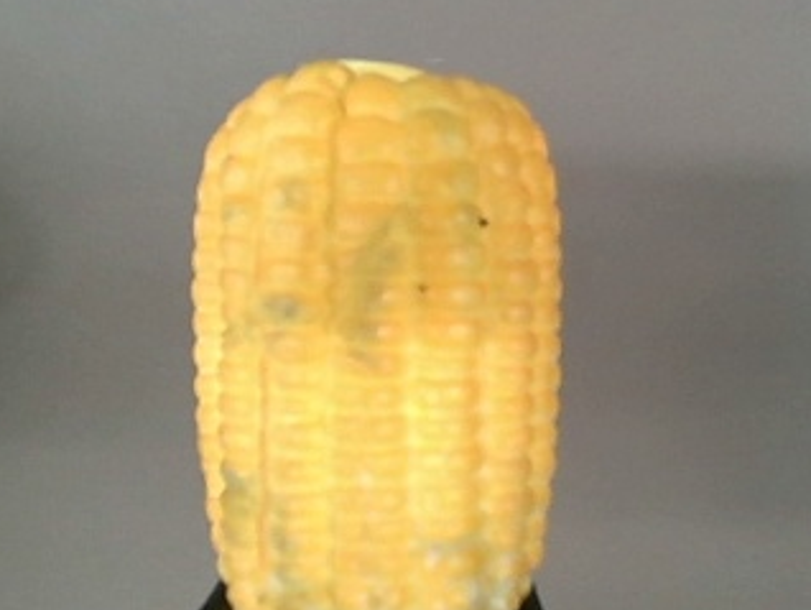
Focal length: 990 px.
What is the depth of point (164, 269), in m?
0.481
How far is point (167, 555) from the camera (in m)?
0.516
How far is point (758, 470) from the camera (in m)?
0.501
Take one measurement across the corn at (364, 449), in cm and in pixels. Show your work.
Real span ≈ 4.5 cm
Edge pixels: (200, 449), (554, 449)
Apparent span = 554 − 200 = 354 px
